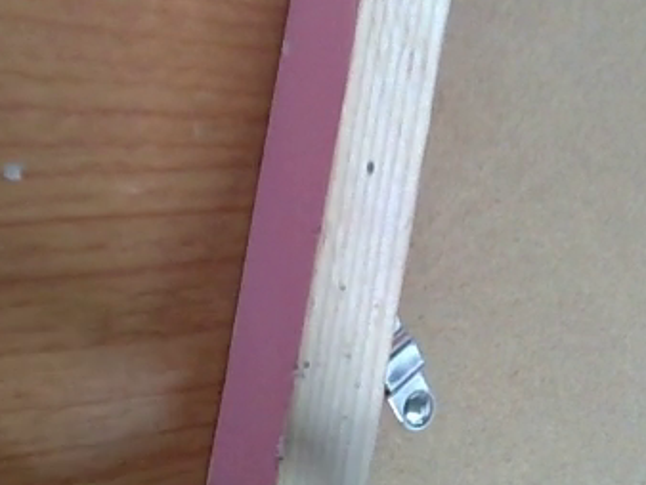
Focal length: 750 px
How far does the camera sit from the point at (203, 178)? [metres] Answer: 0.111 metres
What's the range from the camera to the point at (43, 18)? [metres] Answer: 0.098 metres
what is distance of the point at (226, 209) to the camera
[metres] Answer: 0.113 metres
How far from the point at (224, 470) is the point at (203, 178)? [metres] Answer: 0.043 metres
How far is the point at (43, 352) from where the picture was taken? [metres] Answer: 0.098 metres
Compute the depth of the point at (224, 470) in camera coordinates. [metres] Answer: 0.108 metres
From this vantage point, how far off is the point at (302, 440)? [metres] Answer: 0.101 metres
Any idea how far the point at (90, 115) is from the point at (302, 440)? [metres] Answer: 0.053 metres
